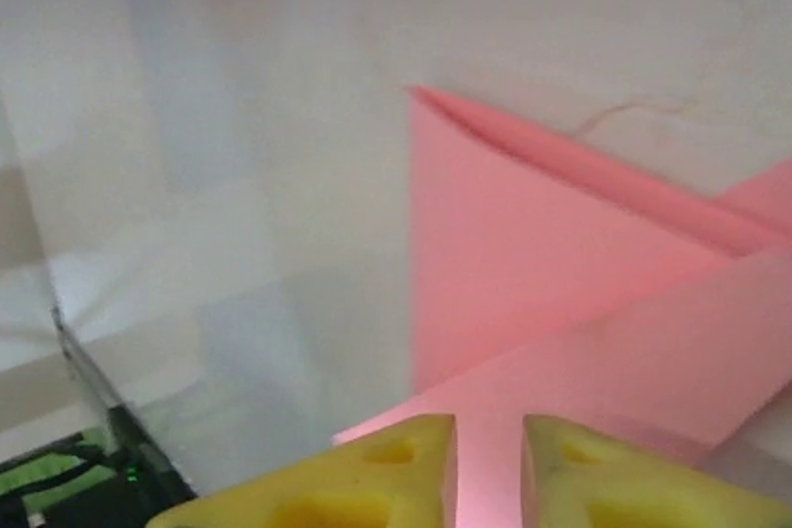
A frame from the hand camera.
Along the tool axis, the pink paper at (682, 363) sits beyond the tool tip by 1.7 centimeters.
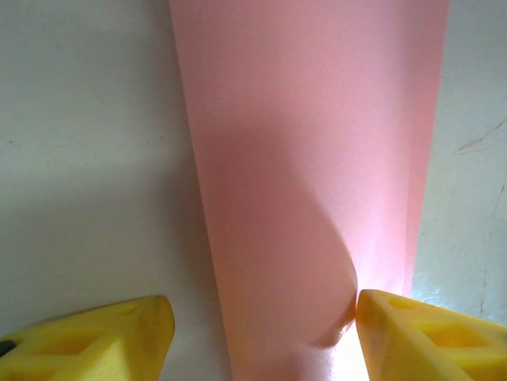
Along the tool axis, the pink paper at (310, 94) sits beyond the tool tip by 1.9 centimeters.
